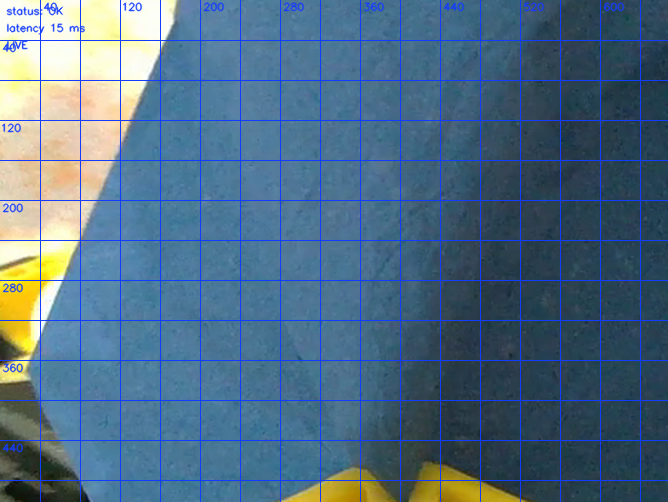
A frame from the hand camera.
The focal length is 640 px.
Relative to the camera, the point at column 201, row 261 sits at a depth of 12 centimeters.
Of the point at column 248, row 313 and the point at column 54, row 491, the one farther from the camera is the point at column 54, row 491.
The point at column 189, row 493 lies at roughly 13 centimeters from the camera.
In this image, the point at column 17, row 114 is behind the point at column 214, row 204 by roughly 49 centimeters.
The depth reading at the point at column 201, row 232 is 12 centimeters.
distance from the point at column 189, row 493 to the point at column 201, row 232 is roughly 5 centimeters
